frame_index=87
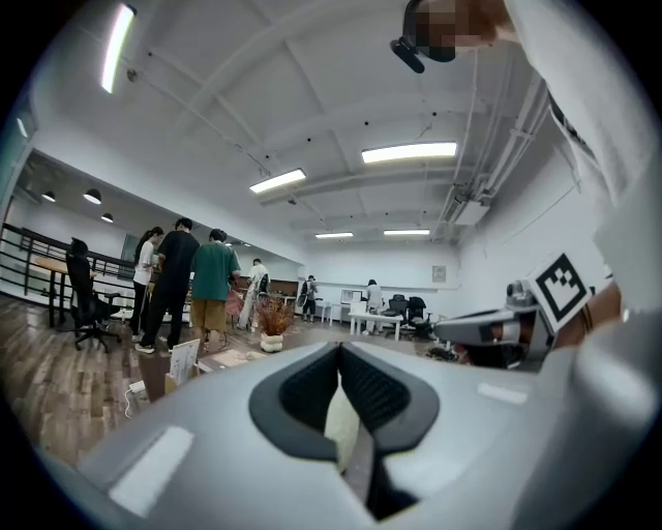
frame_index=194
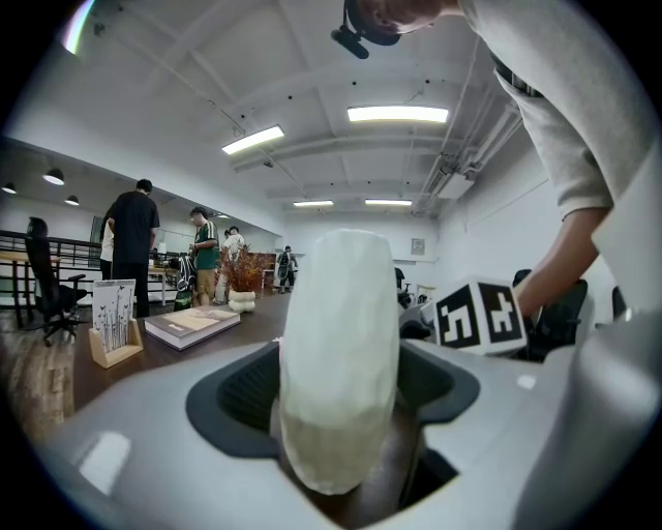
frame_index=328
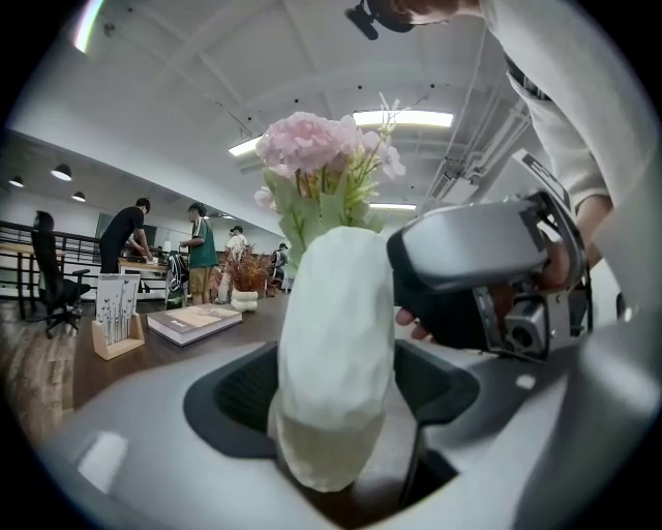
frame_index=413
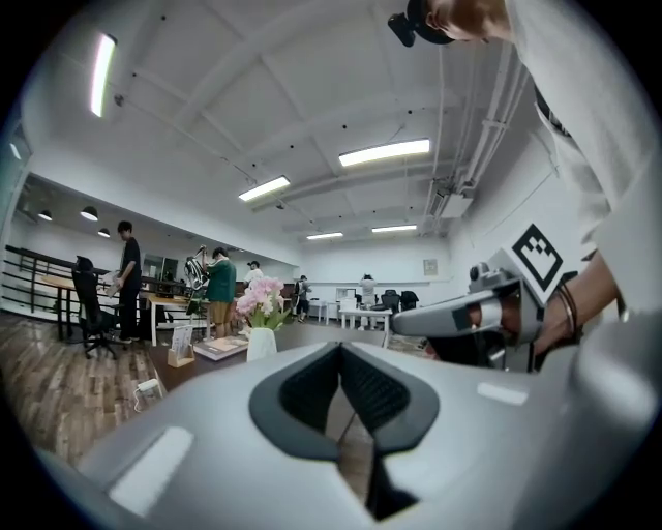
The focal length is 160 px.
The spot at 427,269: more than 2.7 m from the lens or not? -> yes
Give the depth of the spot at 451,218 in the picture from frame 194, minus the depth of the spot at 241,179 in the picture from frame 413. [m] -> 0.57
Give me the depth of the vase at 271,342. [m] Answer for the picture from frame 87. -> 0.65
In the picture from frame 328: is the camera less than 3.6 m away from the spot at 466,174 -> yes
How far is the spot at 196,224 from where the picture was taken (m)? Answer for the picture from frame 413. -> 2.77
